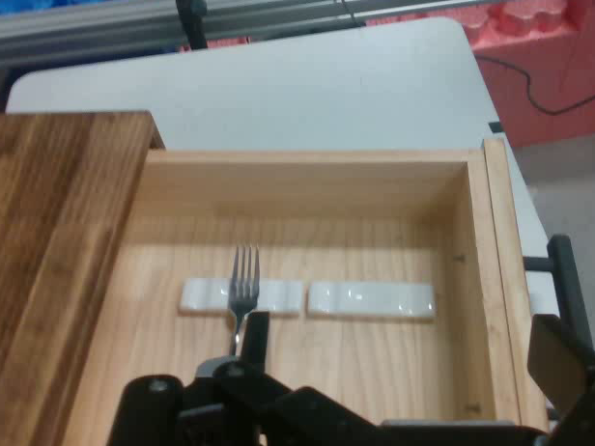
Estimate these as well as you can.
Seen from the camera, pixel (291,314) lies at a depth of 53.0 centimetres.
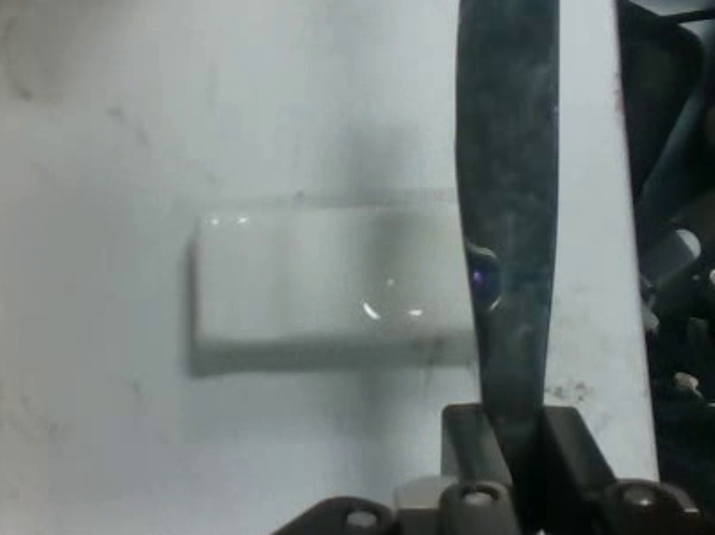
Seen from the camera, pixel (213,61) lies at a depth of 26.2 centimetres.
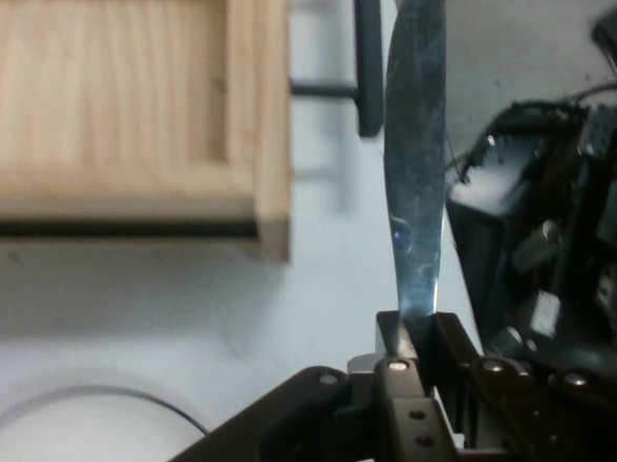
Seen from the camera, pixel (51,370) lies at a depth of 37.3 centimetres.
